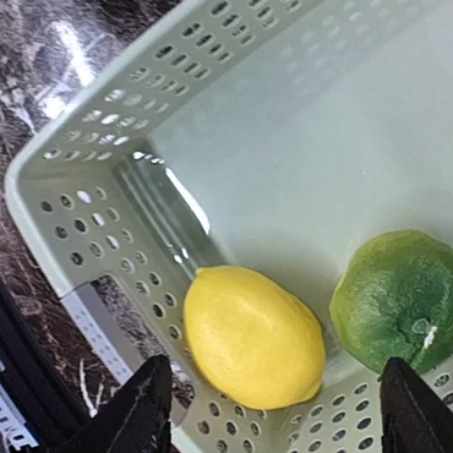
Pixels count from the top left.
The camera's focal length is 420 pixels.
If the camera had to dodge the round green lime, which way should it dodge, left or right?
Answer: left
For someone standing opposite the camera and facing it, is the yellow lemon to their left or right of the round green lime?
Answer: right
